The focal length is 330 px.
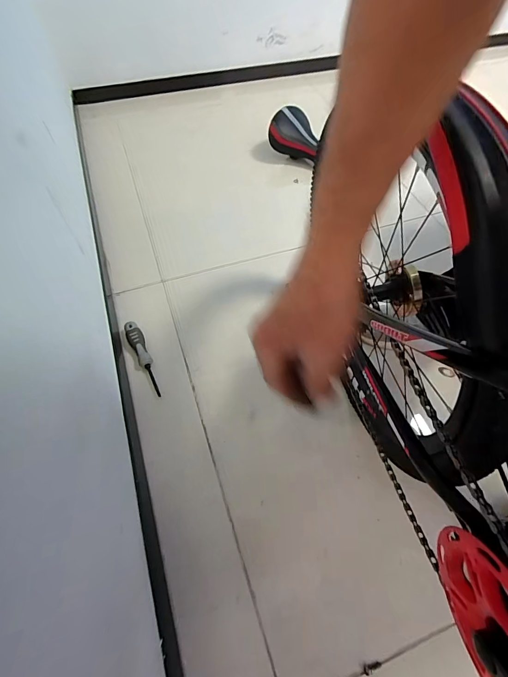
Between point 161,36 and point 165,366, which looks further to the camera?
point 161,36

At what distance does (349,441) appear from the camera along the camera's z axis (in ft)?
2.072

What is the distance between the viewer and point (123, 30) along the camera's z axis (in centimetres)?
126.1

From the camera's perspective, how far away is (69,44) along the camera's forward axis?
1.304m

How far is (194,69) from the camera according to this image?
4.330 ft

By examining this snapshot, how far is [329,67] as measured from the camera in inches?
56.86

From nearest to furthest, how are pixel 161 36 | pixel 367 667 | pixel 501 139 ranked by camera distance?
pixel 501 139 < pixel 367 667 < pixel 161 36

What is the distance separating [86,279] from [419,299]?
1.740m

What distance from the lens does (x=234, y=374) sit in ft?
2.308

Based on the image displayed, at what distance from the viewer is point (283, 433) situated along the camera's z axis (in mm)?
645

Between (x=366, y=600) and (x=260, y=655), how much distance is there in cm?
17.8

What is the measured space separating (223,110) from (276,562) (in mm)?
1537

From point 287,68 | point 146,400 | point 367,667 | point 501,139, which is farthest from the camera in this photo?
point 287,68

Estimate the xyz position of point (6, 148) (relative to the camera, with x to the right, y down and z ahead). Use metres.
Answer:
(-1.112, -0.852, 1.492)

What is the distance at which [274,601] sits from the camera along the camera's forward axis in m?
0.510

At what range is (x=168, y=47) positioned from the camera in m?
1.268

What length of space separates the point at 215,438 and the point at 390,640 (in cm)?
40.1

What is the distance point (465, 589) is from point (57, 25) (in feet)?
6.396

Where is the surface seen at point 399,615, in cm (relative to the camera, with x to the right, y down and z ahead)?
(22.0, 41.8, 50.0)

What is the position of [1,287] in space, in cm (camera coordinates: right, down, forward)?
(-124.8, -25.5, 164.0)

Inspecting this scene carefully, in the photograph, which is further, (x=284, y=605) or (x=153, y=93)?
(x=153, y=93)

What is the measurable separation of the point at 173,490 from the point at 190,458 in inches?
2.36

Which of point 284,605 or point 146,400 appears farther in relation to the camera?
point 146,400
